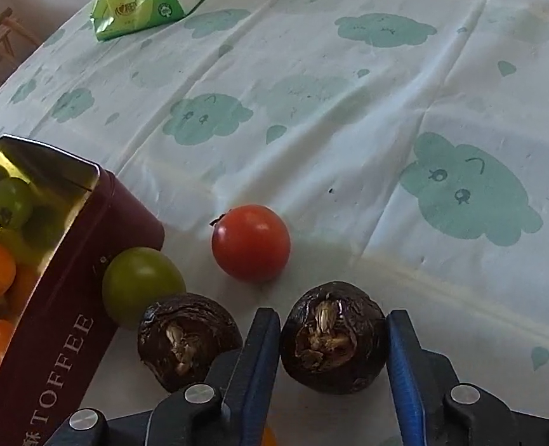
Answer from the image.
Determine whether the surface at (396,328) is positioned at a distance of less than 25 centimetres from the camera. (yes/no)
Yes
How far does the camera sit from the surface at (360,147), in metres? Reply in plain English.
The surface at (360,147) has a depth from the camera of 0.182 metres.
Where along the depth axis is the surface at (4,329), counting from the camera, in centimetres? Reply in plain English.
The distance from the camera to the surface at (4,329) is 17.5 centimetres.
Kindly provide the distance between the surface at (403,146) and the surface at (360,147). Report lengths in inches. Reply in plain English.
The distance of the surface at (403,146) from the surface at (360,147) is about 0.8 inches.
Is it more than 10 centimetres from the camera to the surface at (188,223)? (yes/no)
Yes
